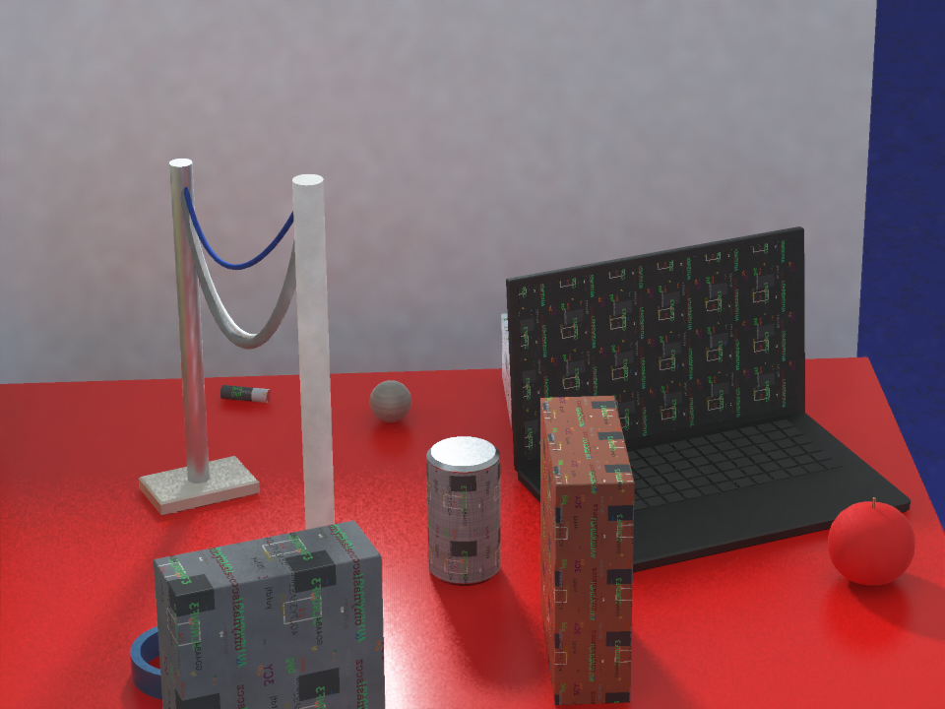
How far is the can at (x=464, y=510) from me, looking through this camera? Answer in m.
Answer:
Around 2.45 meters.
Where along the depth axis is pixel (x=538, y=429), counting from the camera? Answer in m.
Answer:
Around 2.66 meters.
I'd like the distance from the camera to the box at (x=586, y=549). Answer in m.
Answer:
Around 2.24 meters.
